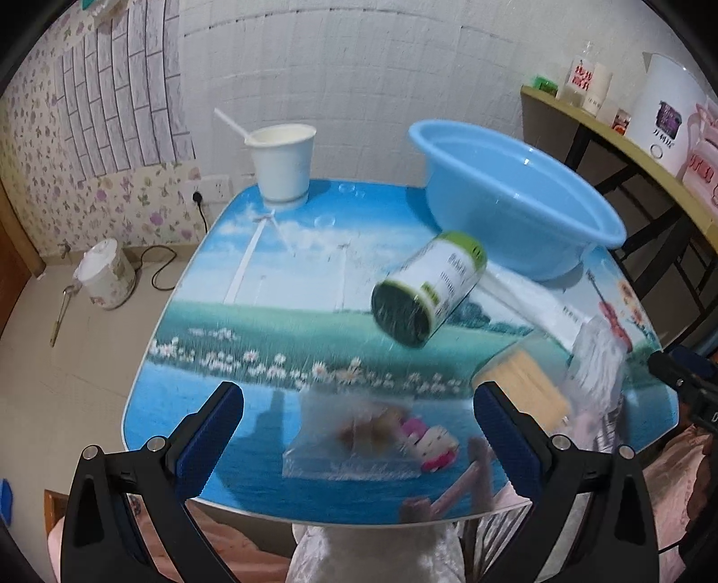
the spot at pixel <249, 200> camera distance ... 29 cm
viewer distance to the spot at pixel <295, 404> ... 16 cm
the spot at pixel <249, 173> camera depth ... 70 cm
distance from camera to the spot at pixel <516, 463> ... 7 cm
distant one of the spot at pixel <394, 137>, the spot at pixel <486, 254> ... the spot at pixel <394, 137>
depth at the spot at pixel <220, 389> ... 9 cm
